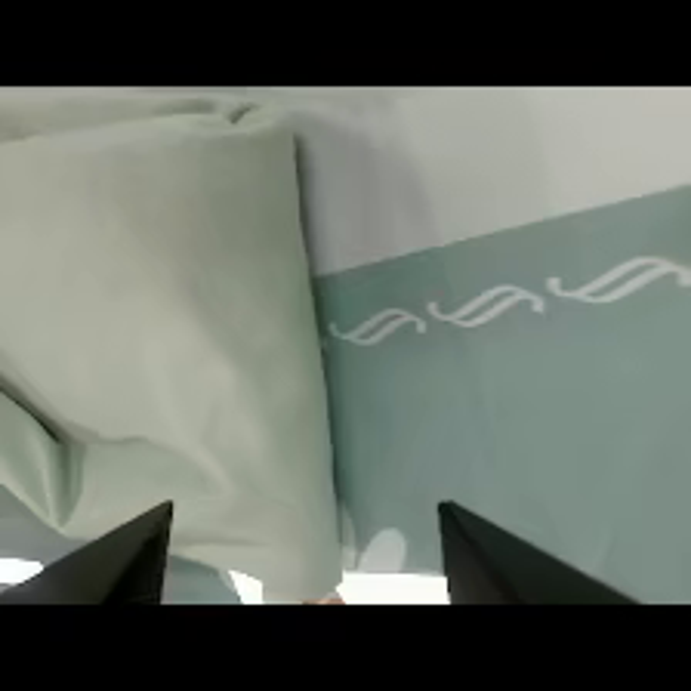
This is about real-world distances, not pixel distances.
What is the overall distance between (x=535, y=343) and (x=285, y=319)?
76 mm

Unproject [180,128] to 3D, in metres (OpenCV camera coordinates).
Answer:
(-0.035, -0.076, 0.210)

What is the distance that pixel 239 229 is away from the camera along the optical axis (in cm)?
21.2

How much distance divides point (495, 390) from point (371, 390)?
0.041m

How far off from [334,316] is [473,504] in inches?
2.84

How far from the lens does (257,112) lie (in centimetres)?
20.9

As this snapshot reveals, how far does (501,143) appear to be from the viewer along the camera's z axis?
17.4 centimetres

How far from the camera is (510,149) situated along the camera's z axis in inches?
6.83

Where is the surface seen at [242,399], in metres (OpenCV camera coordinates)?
(-0.019, 0.005, 0.228)

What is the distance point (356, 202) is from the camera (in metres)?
0.203

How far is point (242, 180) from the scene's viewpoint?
0.682 ft

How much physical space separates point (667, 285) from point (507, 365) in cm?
4.5

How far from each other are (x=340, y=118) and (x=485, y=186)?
4.6cm

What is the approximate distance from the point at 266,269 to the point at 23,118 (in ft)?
0.385

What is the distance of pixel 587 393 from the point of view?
184mm

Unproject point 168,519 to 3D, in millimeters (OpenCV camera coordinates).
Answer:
(-35, 36, 186)

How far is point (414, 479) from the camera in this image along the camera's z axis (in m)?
0.227

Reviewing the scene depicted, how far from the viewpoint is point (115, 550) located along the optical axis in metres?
0.156
